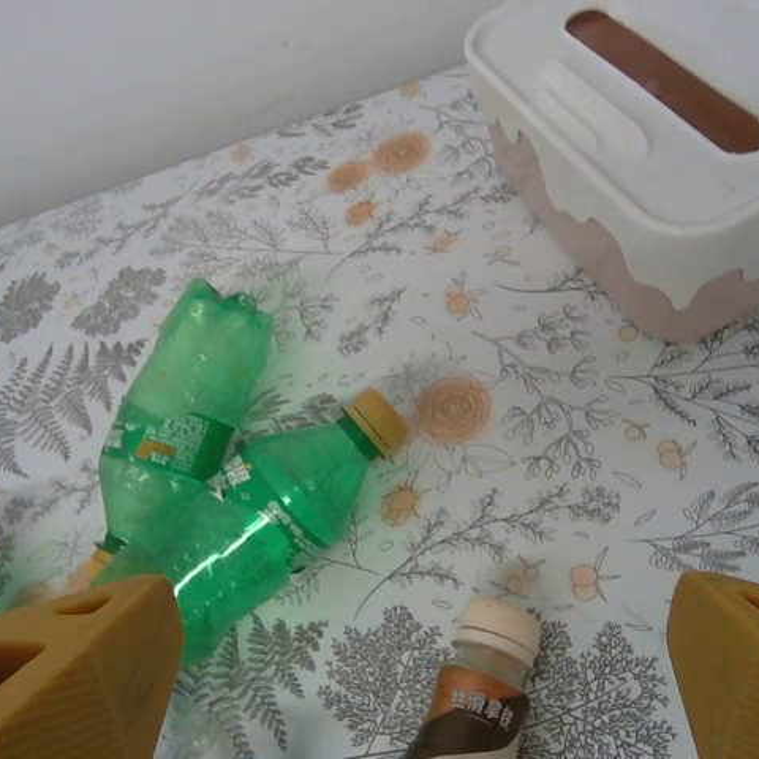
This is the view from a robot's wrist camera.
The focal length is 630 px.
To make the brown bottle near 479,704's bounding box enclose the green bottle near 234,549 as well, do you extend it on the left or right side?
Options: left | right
left
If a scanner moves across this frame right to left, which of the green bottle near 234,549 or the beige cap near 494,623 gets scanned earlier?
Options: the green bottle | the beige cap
the beige cap
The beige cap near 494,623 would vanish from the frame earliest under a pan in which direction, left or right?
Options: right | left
left
